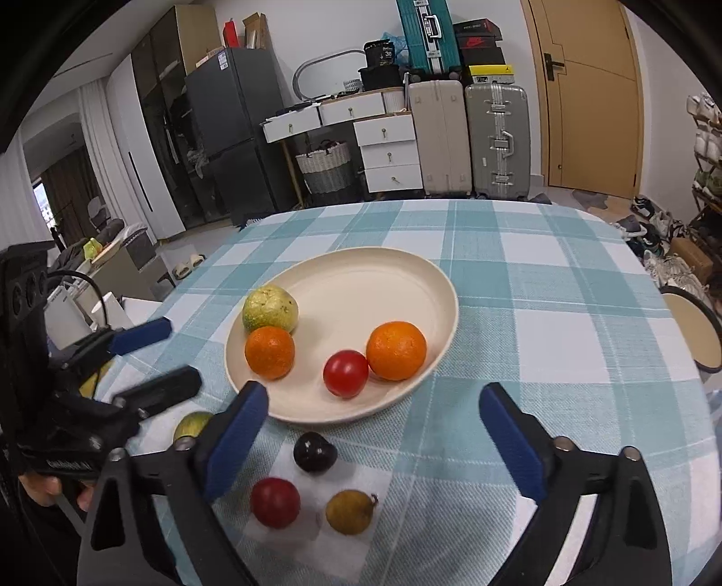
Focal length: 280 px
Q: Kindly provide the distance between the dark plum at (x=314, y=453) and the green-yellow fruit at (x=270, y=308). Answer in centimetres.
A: 11.9 centimetres.
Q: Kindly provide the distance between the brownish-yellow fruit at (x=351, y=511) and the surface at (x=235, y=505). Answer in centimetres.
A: 8.9 centimetres.
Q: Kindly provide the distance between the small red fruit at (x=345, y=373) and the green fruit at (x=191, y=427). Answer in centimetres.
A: 10.5 centimetres.
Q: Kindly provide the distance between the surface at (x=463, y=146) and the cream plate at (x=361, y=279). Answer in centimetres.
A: 141.2 centimetres.
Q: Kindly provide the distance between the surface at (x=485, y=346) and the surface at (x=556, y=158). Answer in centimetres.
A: 208.0 centimetres.
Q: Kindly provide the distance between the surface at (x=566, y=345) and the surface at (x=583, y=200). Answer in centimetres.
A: 193.0 centimetres.
